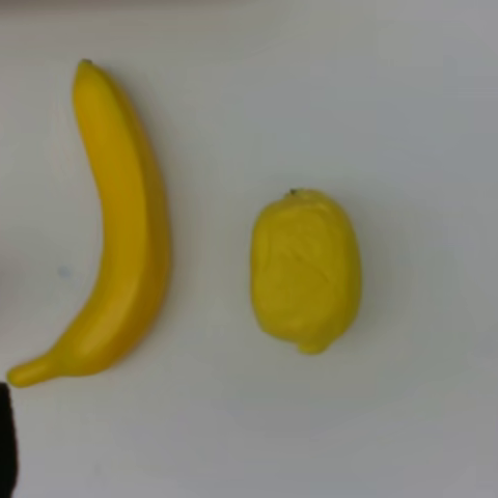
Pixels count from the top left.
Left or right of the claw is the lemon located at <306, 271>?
Confirmed: right.

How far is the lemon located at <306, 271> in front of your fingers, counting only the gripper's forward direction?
Around 7 in to go.

